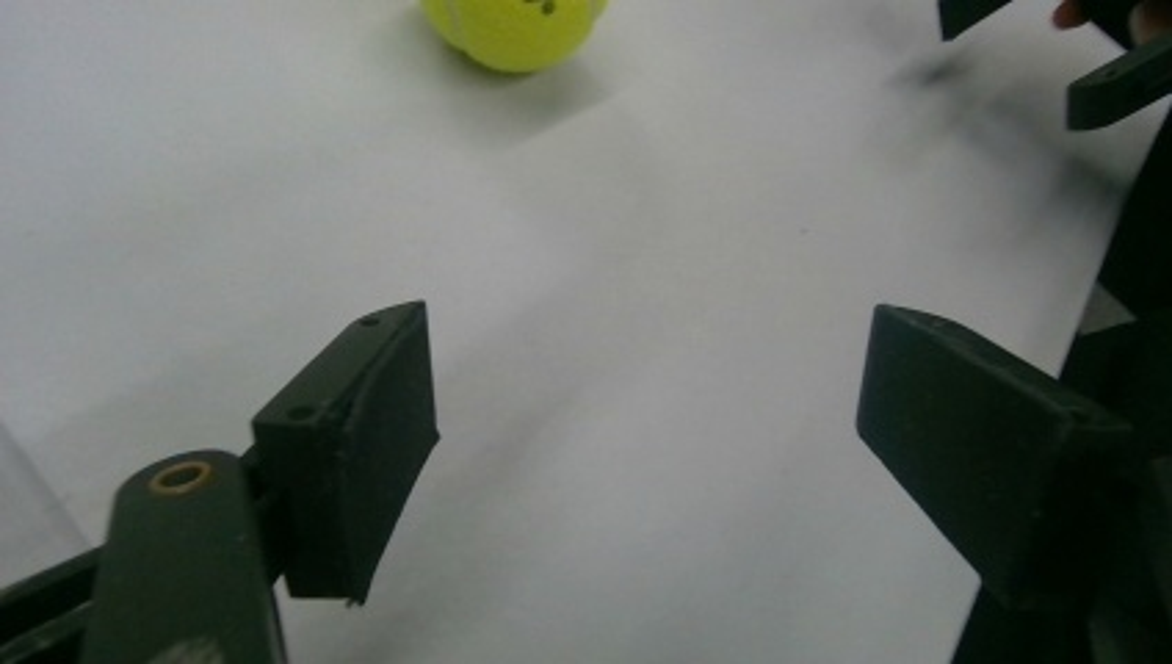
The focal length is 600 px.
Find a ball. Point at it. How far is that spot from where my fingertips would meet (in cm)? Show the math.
Where the fingertips would meet: pixel (639, 343), depth ~ 11.2 cm
Ball: pixel (512, 29), depth ~ 18.0 cm
Forward = object depth - fingertip depth = 18.0 - 11.2 = 6.8 cm
Right of the fingertips ~ -3.2 cm
Down from the fingertips ~ -9.3 cm
Total distance = sqrt(forward**2 + right**2 + down**2) = sqrt(6.8**2 + (-3.2)**2 + (-9.3)**2) = 12.0 cm
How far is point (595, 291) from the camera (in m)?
0.19
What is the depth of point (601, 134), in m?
0.22
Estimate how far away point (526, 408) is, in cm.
16.6
